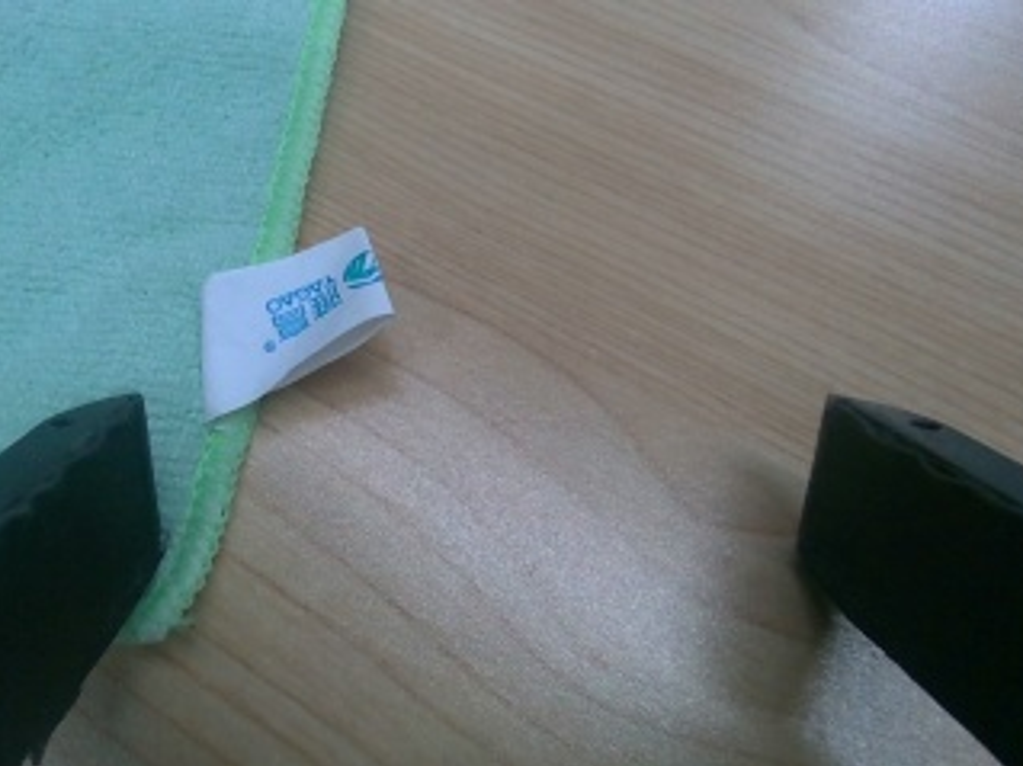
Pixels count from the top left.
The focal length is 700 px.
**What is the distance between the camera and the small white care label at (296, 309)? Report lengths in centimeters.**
about 10.5 cm

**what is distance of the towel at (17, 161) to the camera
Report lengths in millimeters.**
about 129 mm

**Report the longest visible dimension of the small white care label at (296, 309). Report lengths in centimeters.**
about 3.0 cm

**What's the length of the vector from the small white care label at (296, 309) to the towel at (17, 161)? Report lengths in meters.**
about 0.068 m

